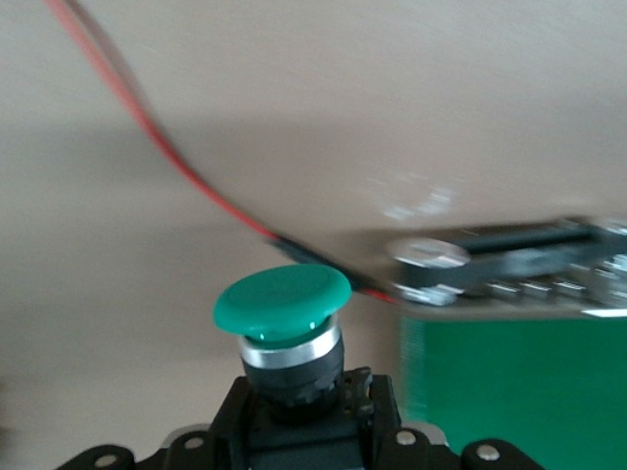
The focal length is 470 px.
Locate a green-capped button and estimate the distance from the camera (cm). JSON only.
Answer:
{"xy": [285, 315], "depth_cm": 12.1}

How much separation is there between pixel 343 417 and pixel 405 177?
5.77 inches

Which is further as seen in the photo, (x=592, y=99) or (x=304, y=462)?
(x=592, y=99)

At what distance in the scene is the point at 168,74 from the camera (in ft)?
0.772

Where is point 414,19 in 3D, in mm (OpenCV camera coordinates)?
(49, -104, 220)

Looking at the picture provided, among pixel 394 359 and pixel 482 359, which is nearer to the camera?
pixel 482 359

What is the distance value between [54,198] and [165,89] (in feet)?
0.287

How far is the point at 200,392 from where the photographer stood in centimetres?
29.7

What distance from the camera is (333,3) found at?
22.0 cm

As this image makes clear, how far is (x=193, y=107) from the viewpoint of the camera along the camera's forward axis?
24.0 cm

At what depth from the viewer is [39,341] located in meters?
0.290

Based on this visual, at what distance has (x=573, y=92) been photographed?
22.5 centimetres

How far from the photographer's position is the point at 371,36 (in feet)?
0.733

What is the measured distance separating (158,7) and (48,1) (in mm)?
52

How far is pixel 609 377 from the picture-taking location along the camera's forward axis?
0.200 metres

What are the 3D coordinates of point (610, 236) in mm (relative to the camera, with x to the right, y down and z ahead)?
(141, 1, 212)

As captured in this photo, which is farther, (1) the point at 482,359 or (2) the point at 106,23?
(2) the point at 106,23

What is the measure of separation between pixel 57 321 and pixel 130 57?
0.525 feet
